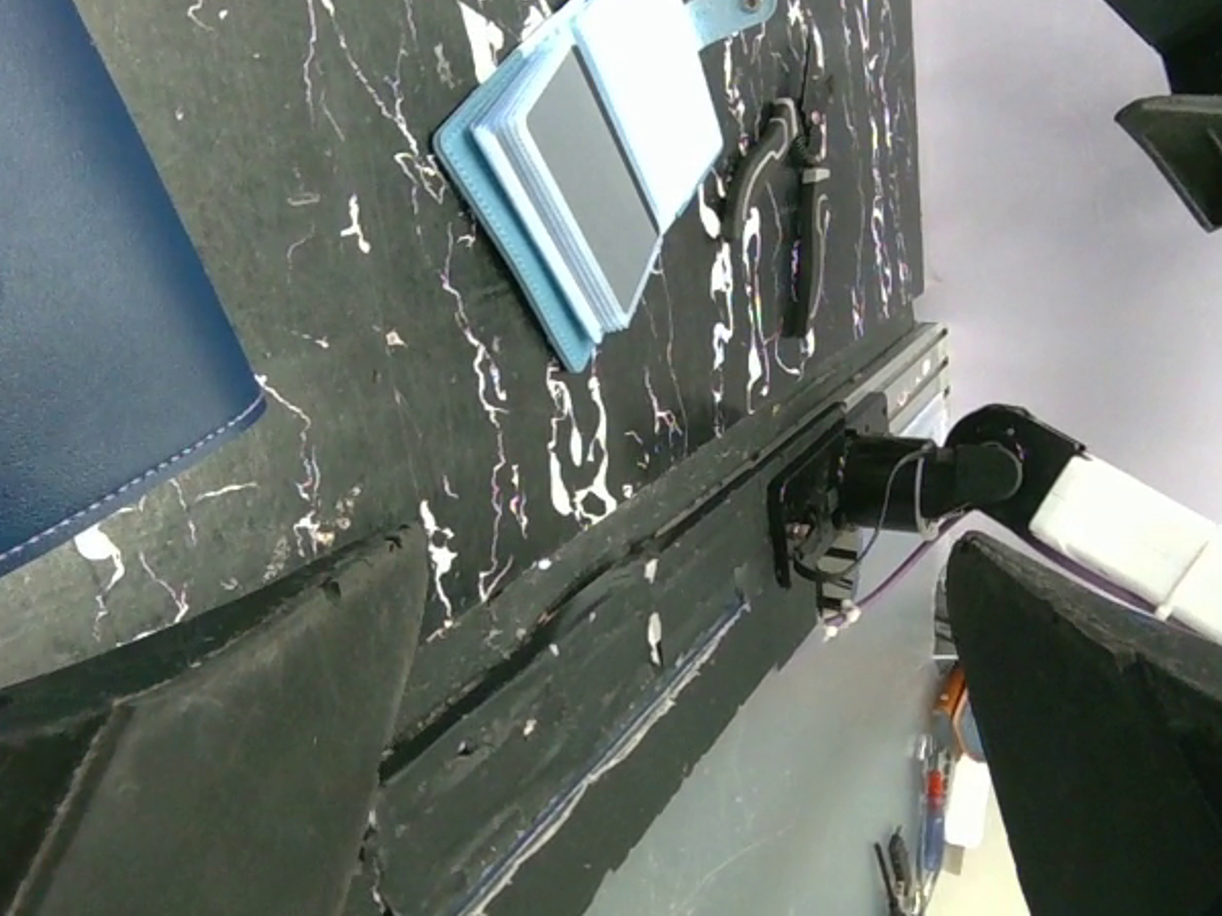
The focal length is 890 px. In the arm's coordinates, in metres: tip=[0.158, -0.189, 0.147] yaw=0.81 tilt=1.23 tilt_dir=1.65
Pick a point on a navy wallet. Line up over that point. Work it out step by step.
Navy wallet: at (47, 366)
Going straight down, the gripper lands at: (189, 481)
Gap right in the picture: about -0.040 m
Gap up in the picture: about 0.029 m
Picture right, in the arm's axes = (cos(yaw), sin(yaw)) = (cos(0.81), sin(0.81)) = (0.689, 0.724)
Picture up, in the arm's axes = (-sin(yaw), cos(yaw)) = (-0.724, 0.689)
Move = gap right * picture right + gap up * picture up = -0.040 * (0.689, 0.724) + 0.029 * (-0.724, 0.689) = (-0.049, -0.009) m
Goal = tip + move = (0.158, -0.189) + (-0.049, -0.009) = (0.109, -0.198) m
Distance to move = sqrt((-0.049)^2 + (-0.009)^2) = 0.050 m
Lined up to begin with (within 0.02 m)? 0.050 >= 0.02, so no
